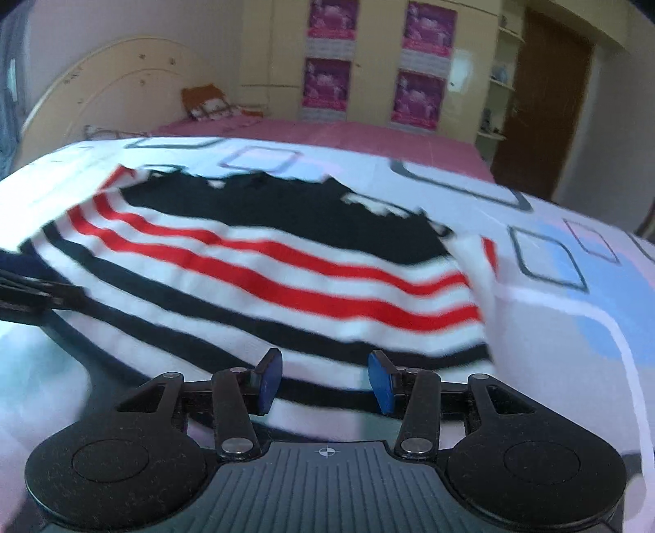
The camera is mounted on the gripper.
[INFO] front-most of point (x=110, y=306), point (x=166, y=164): point (x=110, y=306)
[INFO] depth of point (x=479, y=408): 3 in
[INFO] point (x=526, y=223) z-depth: 14 in
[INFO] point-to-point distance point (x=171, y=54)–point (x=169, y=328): 77 in
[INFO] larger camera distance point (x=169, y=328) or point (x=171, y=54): point (x=171, y=54)
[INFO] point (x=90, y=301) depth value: 7 in
